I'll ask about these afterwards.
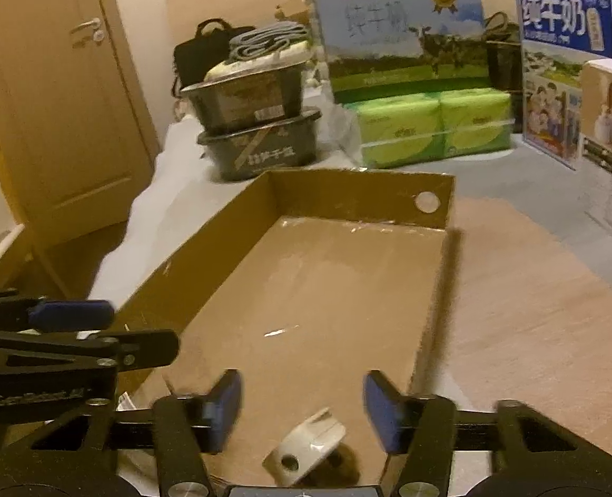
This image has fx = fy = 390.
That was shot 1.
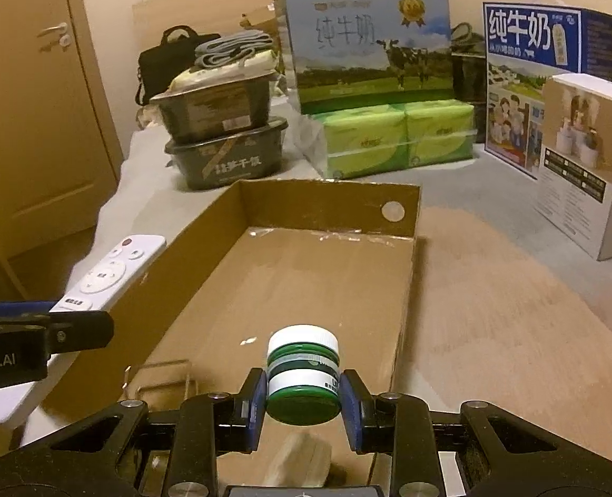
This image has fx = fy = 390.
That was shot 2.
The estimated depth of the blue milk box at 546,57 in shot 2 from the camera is forty-two centimetres.
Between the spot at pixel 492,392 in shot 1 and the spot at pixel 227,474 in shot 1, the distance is eighteen centimetres.
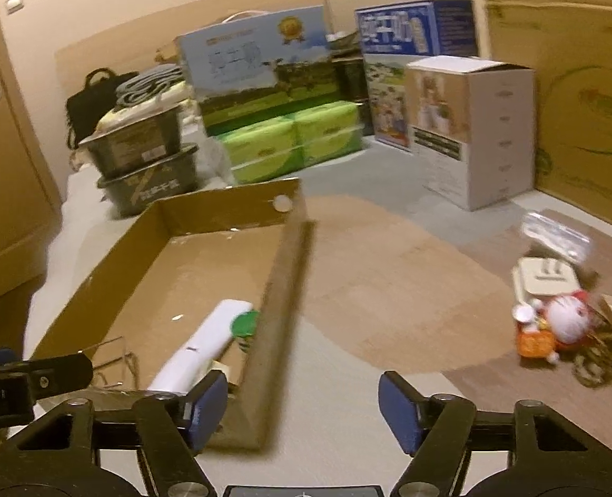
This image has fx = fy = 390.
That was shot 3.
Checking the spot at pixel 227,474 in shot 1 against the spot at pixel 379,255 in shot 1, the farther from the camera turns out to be the spot at pixel 379,255 in shot 1.
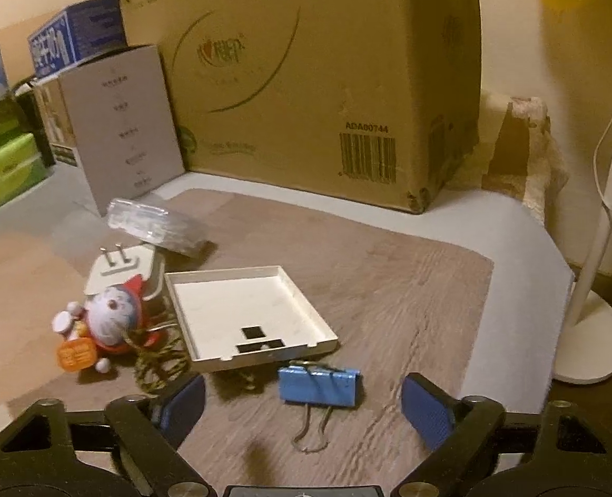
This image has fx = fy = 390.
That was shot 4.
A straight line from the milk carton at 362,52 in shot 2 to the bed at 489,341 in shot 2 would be forty-six centimetres long.
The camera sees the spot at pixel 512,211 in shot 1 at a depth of forty-one centimetres.
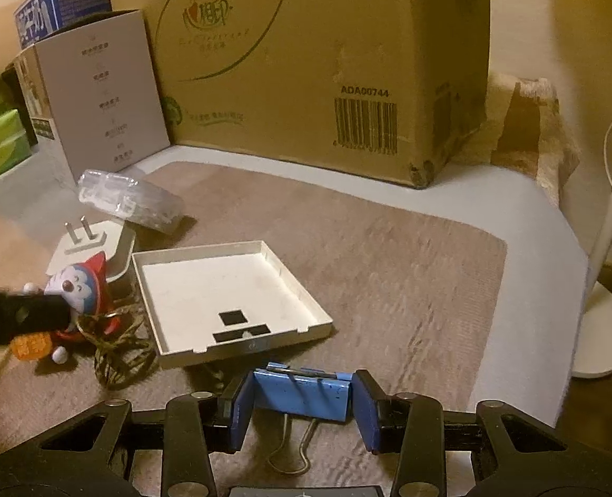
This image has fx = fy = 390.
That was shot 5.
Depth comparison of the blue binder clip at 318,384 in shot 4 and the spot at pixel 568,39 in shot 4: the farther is the spot at pixel 568,39 in shot 4.
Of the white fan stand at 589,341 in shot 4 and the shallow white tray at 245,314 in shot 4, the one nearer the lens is the shallow white tray.
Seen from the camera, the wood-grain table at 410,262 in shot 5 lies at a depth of twenty-three centimetres.
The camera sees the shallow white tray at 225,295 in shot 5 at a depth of twenty-one centimetres.
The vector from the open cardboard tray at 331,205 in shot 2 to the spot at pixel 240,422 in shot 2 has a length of thirty-six centimetres.
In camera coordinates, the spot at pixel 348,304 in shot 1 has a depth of thirty-three centimetres.
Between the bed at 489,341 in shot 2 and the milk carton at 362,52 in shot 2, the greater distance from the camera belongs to the milk carton.
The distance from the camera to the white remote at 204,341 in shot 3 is thirty-four centimetres.
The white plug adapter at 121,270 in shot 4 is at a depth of twenty-seven centimetres.
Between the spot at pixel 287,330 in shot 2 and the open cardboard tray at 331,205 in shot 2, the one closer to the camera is the spot at pixel 287,330 in shot 2.
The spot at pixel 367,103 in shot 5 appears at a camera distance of twenty-nine centimetres.
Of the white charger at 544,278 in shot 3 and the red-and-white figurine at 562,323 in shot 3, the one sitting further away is the white charger.
